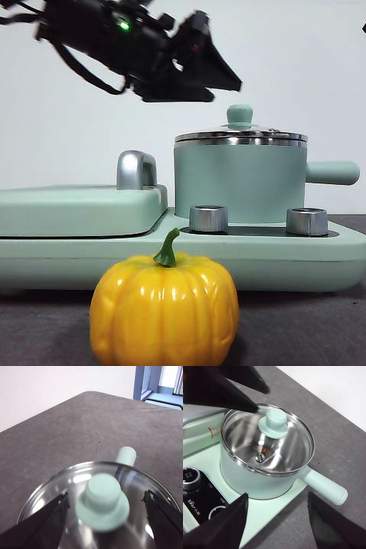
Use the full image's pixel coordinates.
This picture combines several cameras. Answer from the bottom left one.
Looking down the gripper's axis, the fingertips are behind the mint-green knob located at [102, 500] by 2 cm.
